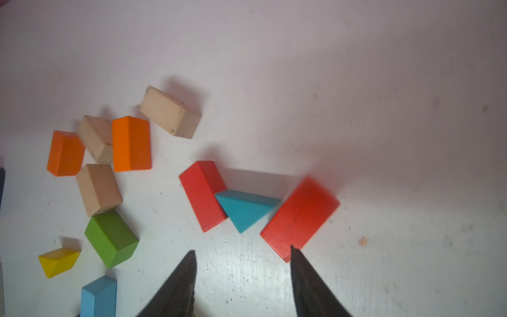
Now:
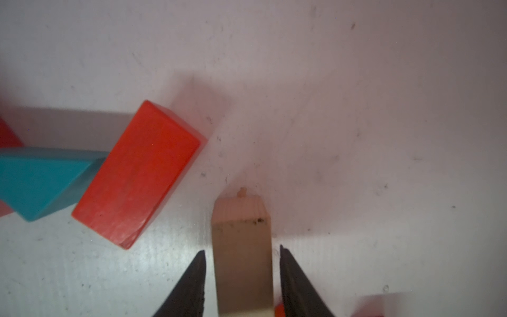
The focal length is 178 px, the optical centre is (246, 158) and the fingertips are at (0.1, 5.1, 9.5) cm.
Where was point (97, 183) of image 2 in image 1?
[275, 219]
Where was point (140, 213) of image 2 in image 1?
[298, 241]
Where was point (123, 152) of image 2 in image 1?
[291, 204]
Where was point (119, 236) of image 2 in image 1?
[284, 253]
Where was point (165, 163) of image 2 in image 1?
[315, 214]
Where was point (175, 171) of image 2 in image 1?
[321, 220]
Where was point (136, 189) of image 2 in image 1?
[297, 227]
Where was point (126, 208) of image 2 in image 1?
[290, 237]
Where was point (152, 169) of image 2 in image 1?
[307, 217]
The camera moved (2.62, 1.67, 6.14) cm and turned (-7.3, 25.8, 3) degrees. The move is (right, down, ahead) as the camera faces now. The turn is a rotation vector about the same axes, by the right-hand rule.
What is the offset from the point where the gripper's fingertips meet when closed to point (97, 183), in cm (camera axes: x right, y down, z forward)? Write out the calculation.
Match in image 1: (275, 219)
Lens distortion: small
Without the rotation = (275, 219) rotated by (7.3, -25.8, -3) degrees = (196, 196)
Parallax in x = 196 − 97 = 99 px
Pixels from centre = 196 − 246 = -50 px
Depth = (focal length × move right − pixels from centre × move ahead) / parallax = (178 × 2.62 − (-50) × 6.14) / 99 = (466.36 − (-307)) / 99 = 773.36 / 99 = 7.8 cm
Right of the camera = (x − centre x) × depth / focal length = (97 − 246) × 7.8 / 178 = -6.5 cm
Down from the camera = (y − centre y) × depth / focal length = (183 − 158) × 7.8 / 178 = 1.1 cm
Offset = (right, down, depth) − fingertips = (-6.5, 1.1, 7.8) − (0.1, 5.1, 9.5) = (-6.6, -4.0, -1.7) cm
Would the fingertips close on that exact spot? no
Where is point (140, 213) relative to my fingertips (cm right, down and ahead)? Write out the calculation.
Match in image 1: (298, 241)
Lens distortion: small
Without the rotation = (298, 241) rotated by (7.3, -25.8, -3) degrees = (219, 212)
Parallax in x = 219 − 140 = 79 px
Pixels from centre = 219 − 246 = -27 px
Depth = (focal length × move right − pixels from centre × move ahead) / parallax = (178 × 2.62 − (-27) × 6.14) / 79 = (466.36 − (-165.78)) / 79 = 632.14 / 79 = 8.0 cm
Right of the camera ≈ -4.8 cm
Down from the camera ≈ 2.3 cm
Offset = (right, down, depth) − fingertips = (-4.8, 2.3, 8.0) − (0.1, 5.1, 9.5) = (-4.9, -2.8, -1.5) cm
Would the fingertips close on that exact spot? no
